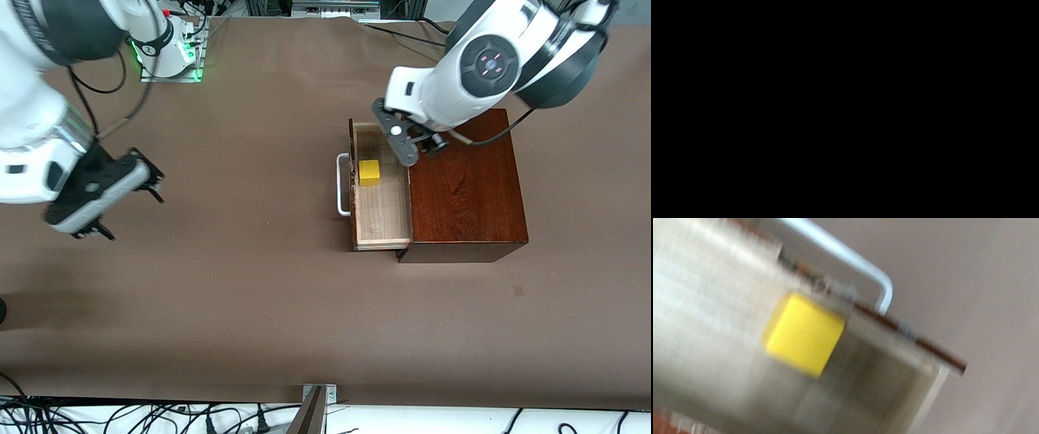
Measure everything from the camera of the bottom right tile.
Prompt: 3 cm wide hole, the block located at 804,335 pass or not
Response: no

